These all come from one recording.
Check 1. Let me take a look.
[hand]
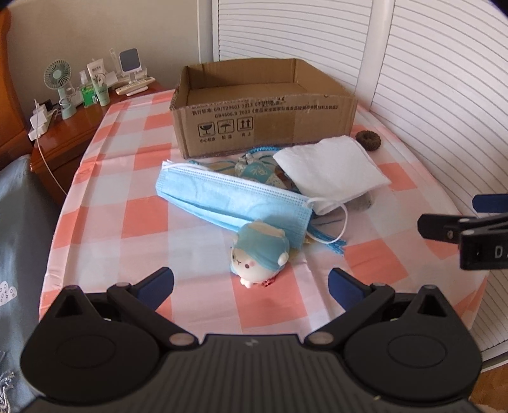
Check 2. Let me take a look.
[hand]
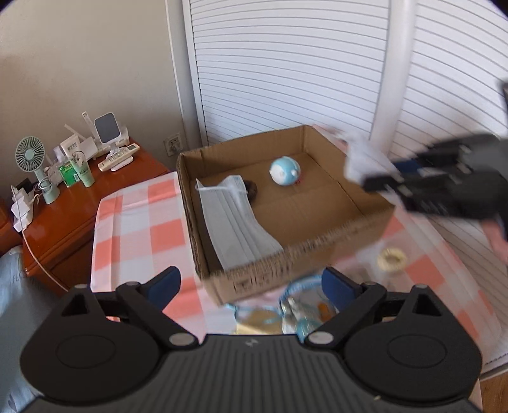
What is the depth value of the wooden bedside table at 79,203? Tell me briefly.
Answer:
Around 50.7 cm.
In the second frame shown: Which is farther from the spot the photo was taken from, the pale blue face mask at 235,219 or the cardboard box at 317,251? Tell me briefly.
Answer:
The pale blue face mask.
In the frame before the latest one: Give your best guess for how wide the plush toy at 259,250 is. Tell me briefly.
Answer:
My estimate is 4.3 cm.
